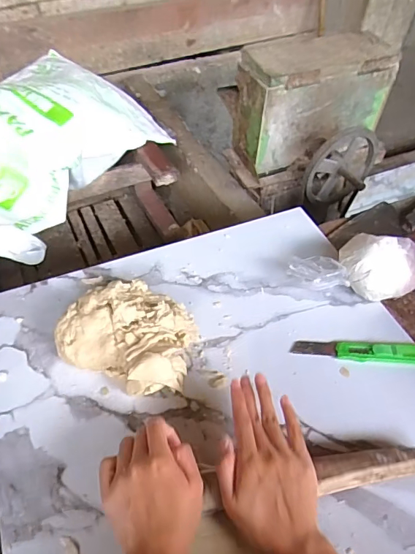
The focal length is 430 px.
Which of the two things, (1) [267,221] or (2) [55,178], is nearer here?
(1) [267,221]

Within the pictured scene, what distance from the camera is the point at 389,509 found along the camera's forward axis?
0.416 m

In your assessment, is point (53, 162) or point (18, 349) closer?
point (18, 349)

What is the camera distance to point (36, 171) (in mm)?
919

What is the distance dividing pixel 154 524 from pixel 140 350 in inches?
6.57

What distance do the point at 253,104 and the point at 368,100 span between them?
11.66 inches

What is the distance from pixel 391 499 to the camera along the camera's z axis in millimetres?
421

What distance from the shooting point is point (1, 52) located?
1286 millimetres

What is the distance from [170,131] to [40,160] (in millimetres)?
421

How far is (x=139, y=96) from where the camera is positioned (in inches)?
53.44

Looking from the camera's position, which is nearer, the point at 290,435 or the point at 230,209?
the point at 290,435

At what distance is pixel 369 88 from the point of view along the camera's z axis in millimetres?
988

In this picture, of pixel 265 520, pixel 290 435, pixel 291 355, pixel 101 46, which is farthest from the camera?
pixel 101 46

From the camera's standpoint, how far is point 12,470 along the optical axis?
0.434m

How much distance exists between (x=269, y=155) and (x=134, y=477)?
0.813 m

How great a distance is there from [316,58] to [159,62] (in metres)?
0.833

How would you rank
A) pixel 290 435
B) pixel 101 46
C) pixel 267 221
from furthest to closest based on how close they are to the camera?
pixel 101 46
pixel 267 221
pixel 290 435

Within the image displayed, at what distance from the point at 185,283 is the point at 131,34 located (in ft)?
3.947

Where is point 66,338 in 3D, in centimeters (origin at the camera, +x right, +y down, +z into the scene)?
(-16.3, 7.0, 49.6)

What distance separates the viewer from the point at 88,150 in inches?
38.91

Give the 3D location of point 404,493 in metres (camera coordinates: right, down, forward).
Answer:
(0.193, 0.213, 0.422)

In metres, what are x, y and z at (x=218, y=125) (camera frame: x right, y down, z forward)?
(0.047, -0.624, 1.768)

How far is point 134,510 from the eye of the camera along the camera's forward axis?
1.178ft
